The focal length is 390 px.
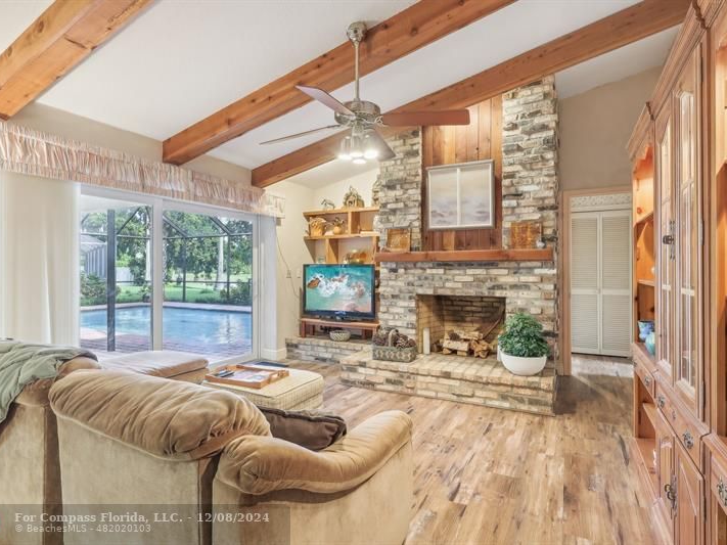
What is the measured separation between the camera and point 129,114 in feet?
11.1

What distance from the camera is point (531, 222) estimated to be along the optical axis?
3.90 m

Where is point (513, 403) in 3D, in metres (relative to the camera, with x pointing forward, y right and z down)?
(3.51, 1.36, 1.18)

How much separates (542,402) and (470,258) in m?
1.51

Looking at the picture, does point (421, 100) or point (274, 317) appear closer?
point (421, 100)

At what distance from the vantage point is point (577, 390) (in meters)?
4.05

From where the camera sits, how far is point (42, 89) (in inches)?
100

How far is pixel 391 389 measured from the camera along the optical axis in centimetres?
407

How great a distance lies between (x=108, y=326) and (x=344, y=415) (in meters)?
2.38

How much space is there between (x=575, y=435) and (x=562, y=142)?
314 cm

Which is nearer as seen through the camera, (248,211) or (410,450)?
(410,450)

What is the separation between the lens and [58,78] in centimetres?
255

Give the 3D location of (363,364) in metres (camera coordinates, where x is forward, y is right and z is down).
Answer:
(4.23, 0.00, 1.00)

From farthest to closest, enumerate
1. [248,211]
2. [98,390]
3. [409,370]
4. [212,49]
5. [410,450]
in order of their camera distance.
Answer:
[248,211] > [409,370] > [212,49] > [410,450] > [98,390]

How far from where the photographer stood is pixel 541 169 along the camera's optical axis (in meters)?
3.87

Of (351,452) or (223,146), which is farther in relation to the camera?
(223,146)

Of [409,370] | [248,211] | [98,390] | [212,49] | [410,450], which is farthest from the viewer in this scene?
[248,211]

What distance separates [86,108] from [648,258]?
4.34 m

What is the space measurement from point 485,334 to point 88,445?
4055 millimetres

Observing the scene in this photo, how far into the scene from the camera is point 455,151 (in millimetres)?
4373

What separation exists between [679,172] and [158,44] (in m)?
3.07

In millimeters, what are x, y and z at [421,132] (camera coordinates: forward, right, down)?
(4486, 673, -1610)

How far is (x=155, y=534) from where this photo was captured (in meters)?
1.02
